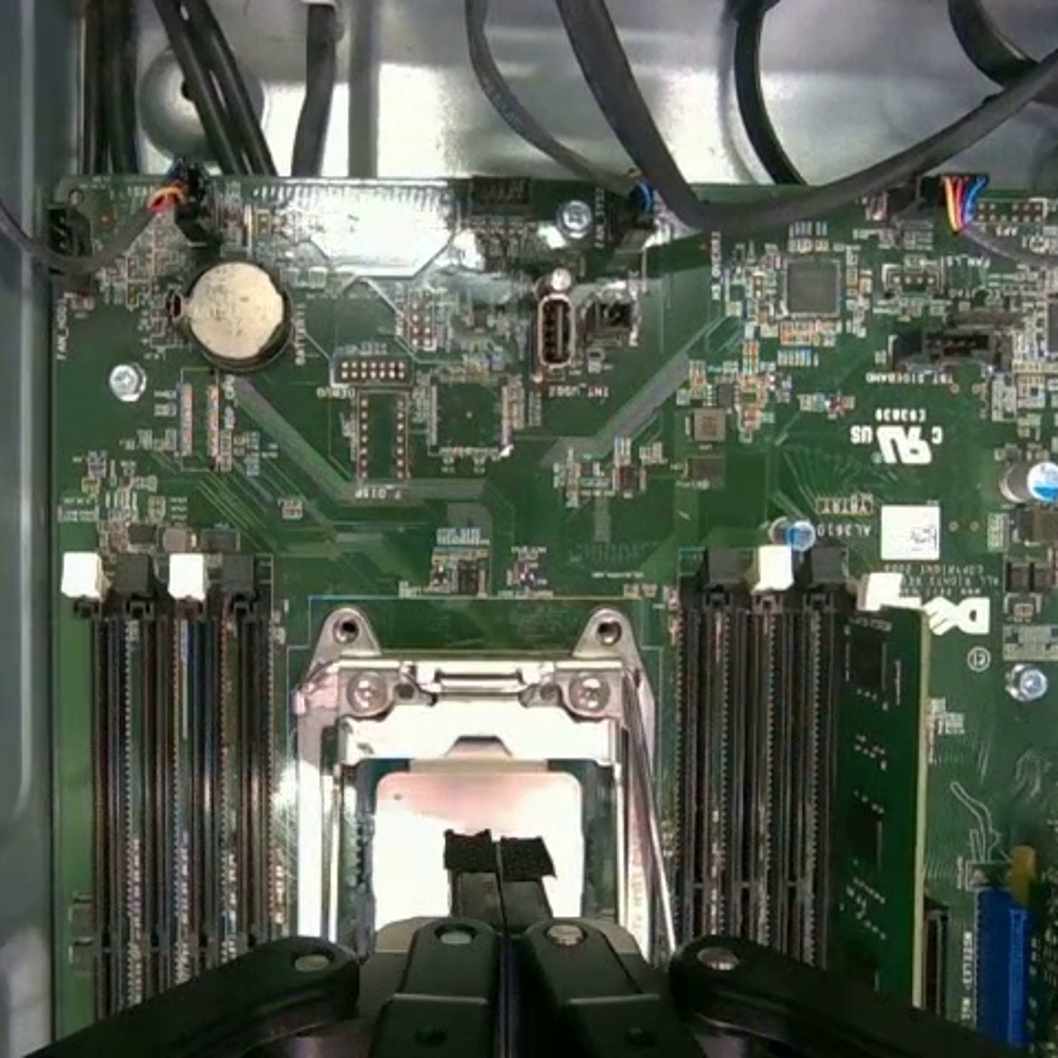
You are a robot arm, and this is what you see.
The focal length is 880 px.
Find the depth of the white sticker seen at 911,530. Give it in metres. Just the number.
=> 0.191
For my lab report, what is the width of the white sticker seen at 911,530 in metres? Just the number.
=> 0.014
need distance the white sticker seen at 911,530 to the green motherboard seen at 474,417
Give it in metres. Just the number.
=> 0.099
